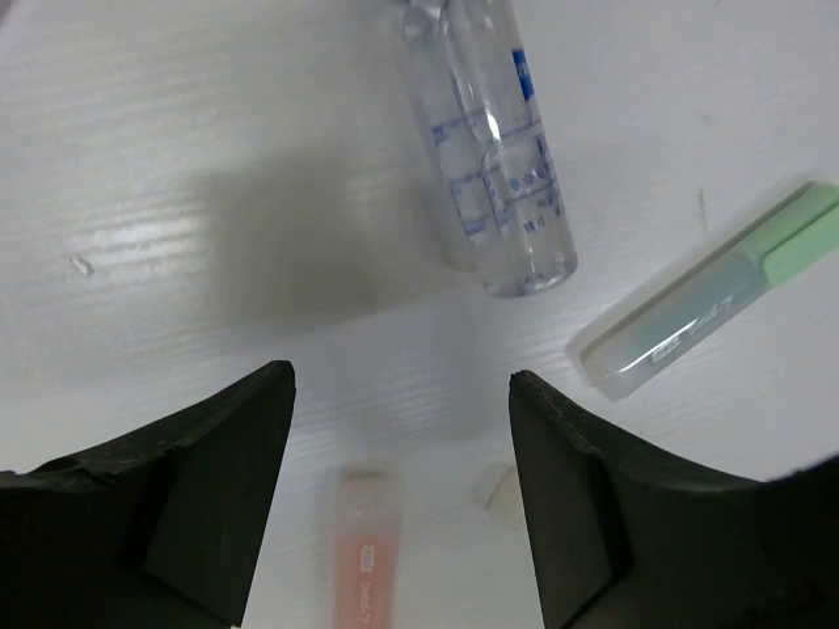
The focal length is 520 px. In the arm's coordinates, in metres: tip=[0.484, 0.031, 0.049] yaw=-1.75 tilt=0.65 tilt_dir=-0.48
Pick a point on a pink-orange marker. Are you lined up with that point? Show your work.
Pink-orange marker: at (365, 551)
Spot straight below the gripper: (381, 339)
Error right in the picture ≈ -0.007 m
Error up in the picture ≈ -0.088 m
Picture right, in the arm's axes = (cos(yaw), sin(yaw)) = (cos(-1.75), sin(-1.75)) = (-0.178, -0.984)
Picture up, in the arm's axes = (-sin(yaw), cos(yaw)) = (0.984, -0.178)
Move = error right × picture right + error up × picture up = -0.007 × (-0.178, -0.984) + (-0.088) × (0.984, -0.178) = (-0.085, 0.023) m
Target = tip + move = (0.484, 0.031) + (-0.085, 0.023) = (0.399, 0.054) m
Length of the move = √((-0.085)² + 0.023²) = 0.088 m
Lined up (within 0.02 m)? 0.088 ≥ 0.02, so no
